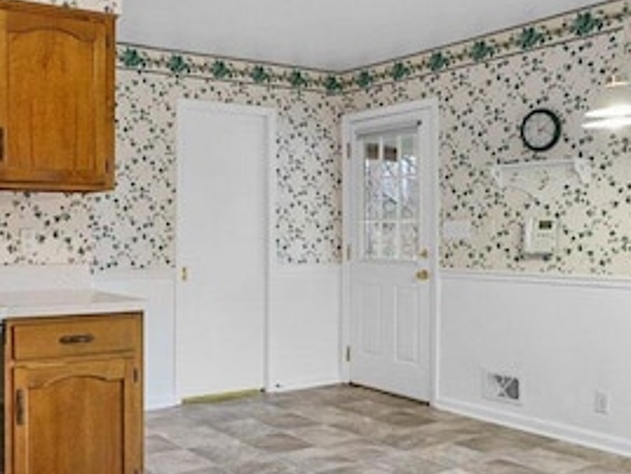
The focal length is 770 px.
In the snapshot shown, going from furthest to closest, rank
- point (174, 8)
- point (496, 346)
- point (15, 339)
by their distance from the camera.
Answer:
1. point (496, 346)
2. point (174, 8)
3. point (15, 339)

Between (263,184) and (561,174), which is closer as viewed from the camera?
(561,174)

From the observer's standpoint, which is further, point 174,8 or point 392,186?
point 392,186

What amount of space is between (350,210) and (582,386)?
216 cm

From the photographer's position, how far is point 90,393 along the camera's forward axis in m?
2.99

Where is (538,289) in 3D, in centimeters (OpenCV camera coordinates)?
(129, 31, 492)

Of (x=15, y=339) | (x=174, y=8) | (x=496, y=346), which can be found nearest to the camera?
(x=15, y=339)

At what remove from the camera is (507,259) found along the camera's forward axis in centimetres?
509

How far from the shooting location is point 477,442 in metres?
4.67

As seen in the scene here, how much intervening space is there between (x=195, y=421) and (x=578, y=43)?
322 cm

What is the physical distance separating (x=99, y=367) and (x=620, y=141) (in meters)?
3.12

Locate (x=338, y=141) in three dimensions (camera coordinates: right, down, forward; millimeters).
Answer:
(161, -768, 6254)

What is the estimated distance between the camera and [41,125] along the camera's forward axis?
3.15 m

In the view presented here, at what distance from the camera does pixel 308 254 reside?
6.04 meters

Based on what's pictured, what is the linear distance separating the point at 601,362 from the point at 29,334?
10.6ft

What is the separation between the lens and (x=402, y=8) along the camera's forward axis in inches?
179

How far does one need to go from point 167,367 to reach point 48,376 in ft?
7.84

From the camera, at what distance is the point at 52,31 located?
3.17 m

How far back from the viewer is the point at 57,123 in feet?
10.5

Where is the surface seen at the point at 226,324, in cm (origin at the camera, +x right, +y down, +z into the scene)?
(-66, 63, 557)

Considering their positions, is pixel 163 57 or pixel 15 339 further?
pixel 163 57

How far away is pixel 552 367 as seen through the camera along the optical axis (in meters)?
4.86

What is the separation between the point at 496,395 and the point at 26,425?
10.6 ft
